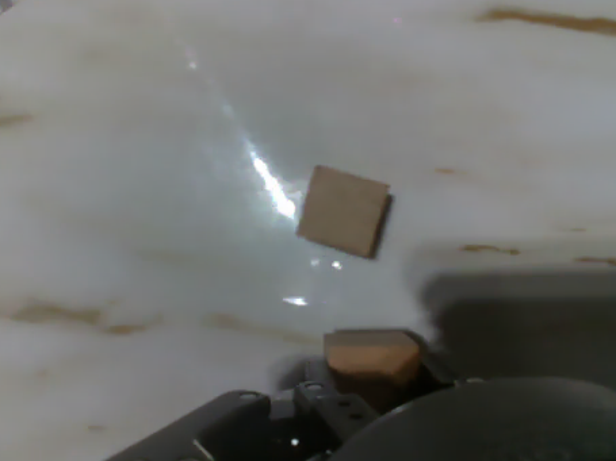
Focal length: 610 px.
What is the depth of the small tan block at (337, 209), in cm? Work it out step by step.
Real size ≈ 3.0 cm
Edge pixels: (304, 200), (381, 222)
Size in the image = √((381 − 304)² + (222 − 200)²) = 80 px
Depth = focal length × real size ÷ size in the image = 610 × 3.0 ÷ 80 = 22.9 cm
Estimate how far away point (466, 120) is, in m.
0.255
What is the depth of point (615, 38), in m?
0.248
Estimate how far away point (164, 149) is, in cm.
27.1
